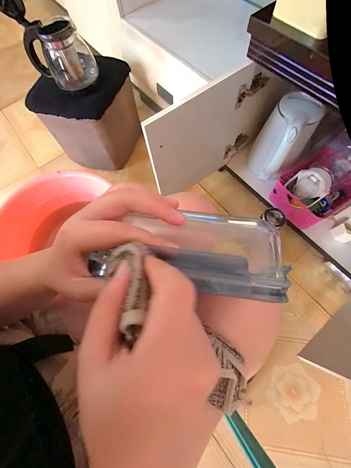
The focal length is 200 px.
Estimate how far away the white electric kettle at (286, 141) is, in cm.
61.4
